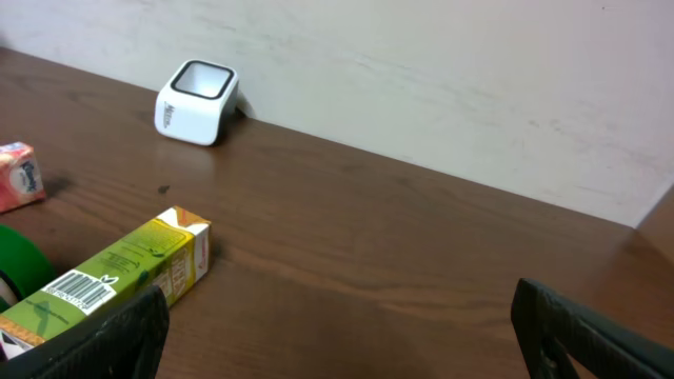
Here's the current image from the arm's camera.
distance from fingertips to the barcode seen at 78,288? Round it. 18 centimeters
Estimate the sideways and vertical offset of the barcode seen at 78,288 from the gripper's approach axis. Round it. 15 centimeters to the left; 6 centimeters down
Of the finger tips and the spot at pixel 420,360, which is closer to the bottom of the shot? the spot at pixel 420,360
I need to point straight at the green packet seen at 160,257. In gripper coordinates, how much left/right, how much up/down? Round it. 12 centimeters to the left; 7 centimeters down
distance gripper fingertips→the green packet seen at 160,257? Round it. 18 centimeters
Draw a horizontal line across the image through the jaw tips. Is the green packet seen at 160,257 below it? no
